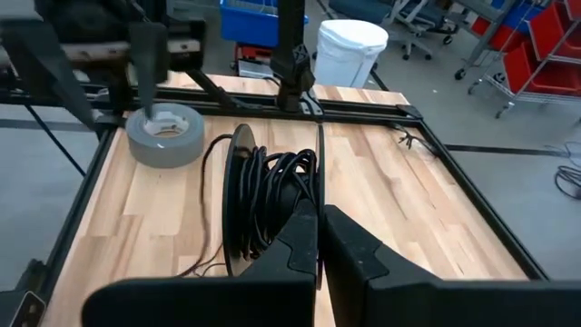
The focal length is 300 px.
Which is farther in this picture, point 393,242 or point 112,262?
point 393,242

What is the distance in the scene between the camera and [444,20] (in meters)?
3.492

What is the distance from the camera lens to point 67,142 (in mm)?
1516

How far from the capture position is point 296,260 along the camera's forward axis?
0.210 feet

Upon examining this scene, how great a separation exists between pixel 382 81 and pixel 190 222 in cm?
273.9

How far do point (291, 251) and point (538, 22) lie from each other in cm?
346.0

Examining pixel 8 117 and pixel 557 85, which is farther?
pixel 557 85

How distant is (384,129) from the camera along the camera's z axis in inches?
29.86

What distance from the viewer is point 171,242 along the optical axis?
428 mm

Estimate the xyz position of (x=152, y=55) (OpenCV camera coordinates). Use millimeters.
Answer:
(-110, -86, 229)

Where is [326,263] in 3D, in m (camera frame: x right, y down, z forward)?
(0.011, 0.031, 0.091)

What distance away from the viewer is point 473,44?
13.025 ft

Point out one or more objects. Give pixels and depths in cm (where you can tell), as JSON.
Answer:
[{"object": "small black spool-like disc", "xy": [241, 194], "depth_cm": 12.4}, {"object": "wide grey tape roll", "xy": [165, 132]}]

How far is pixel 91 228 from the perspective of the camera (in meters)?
0.418

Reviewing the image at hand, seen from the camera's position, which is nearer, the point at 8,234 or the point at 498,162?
the point at 8,234

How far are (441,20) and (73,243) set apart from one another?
4.002 meters

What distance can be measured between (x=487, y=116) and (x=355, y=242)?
323.7 centimetres

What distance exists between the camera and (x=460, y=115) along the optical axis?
2.628 meters
